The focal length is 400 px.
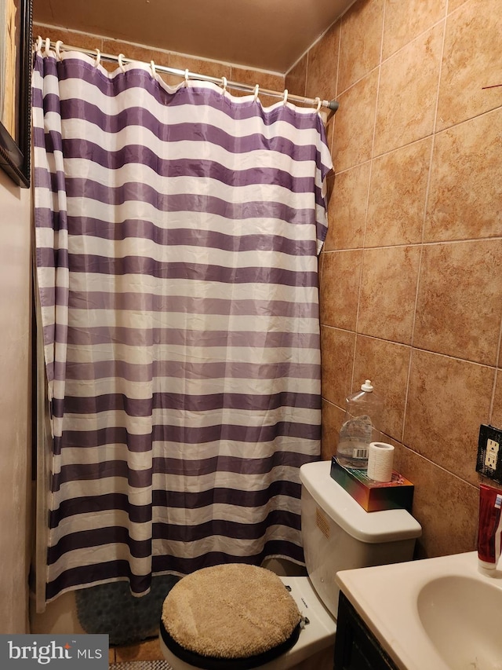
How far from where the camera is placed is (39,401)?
53.2 inches

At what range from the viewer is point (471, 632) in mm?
819

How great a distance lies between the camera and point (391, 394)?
1.26 m

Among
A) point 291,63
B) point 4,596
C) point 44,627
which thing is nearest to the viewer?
point 4,596

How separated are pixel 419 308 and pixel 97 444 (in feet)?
3.91

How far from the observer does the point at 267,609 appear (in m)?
1.12

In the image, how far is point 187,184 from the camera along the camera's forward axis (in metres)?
1.47

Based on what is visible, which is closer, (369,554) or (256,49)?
(369,554)

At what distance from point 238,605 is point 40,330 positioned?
103cm

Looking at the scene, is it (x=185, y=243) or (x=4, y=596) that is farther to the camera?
(x=185, y=243)

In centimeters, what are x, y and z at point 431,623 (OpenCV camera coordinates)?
(35, 56, 79)

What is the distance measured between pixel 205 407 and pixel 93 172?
930mm

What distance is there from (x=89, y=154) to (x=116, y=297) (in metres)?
0.49

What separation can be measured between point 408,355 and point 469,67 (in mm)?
757

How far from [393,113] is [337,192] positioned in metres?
0.36

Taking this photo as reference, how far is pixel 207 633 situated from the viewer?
3.43 feet

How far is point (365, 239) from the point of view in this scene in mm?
1406

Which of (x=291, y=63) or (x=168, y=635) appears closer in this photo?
(x=168, y=635)

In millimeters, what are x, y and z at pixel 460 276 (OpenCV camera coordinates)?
(535, -148, 1035)

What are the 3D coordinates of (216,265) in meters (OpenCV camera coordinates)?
(-0.13, -0.26, 1.54)

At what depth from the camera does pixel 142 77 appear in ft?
4.45

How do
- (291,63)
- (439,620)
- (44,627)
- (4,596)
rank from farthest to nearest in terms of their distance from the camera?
(291,63)
(44,627)
(4,596)
(439,620)

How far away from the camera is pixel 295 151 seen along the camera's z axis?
62.0 inches
